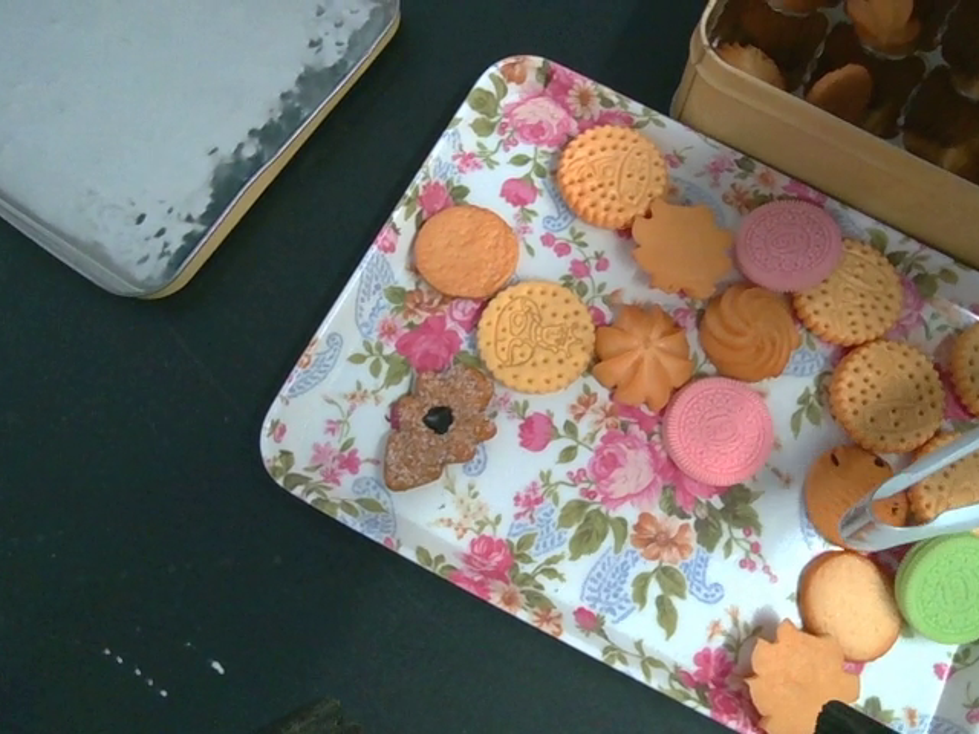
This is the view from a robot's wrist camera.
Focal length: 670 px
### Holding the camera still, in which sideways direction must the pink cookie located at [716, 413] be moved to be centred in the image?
Left

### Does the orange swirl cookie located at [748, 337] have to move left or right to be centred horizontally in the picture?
Left

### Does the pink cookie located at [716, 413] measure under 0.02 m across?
No

